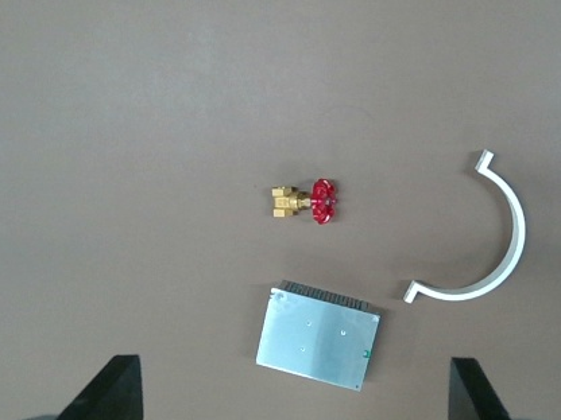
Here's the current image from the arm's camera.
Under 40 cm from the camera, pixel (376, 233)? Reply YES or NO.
NO

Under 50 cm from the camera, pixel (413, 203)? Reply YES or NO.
NO

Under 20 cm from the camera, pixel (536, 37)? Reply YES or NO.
NO

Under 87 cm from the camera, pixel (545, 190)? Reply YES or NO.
YES

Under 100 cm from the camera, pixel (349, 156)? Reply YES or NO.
YES

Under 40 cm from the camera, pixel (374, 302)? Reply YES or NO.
NO

